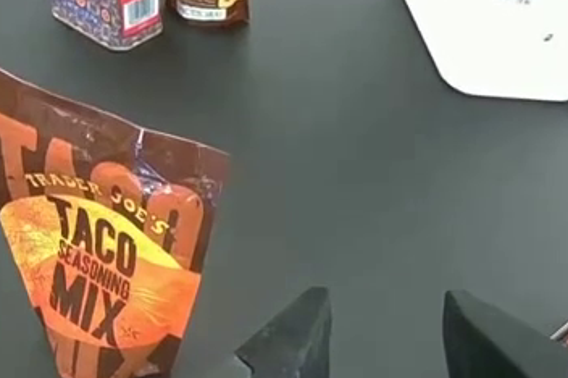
[request] Operator question: is the orange taco-mix sachet @ (105, 257) to the gripper's left in this view?
[reply] yes
[request] How much further along its pointing direction must the tool tip go to reach the level of the orange taco-mix sachet @ (105, 257)?
[reply] 6.4 cm
